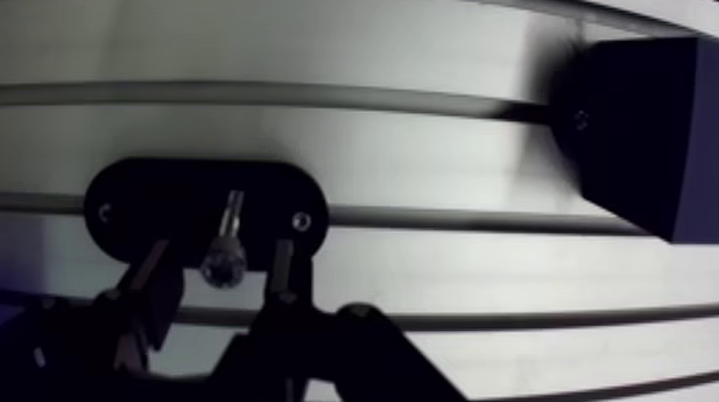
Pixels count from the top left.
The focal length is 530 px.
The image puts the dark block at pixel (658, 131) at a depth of 171 mm.
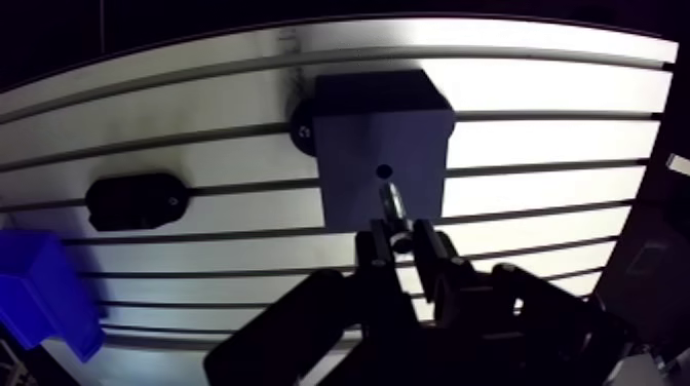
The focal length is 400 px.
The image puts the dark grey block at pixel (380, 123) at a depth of 206 mm.
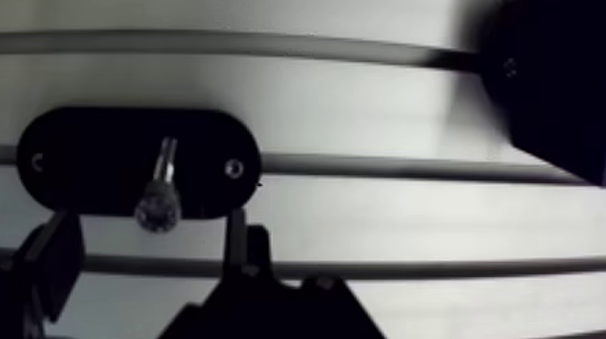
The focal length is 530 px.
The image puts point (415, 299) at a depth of 253 mm.
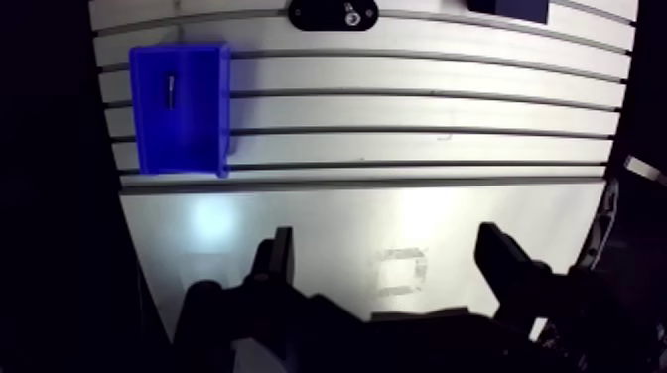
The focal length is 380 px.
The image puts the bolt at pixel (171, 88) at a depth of 431 mm.
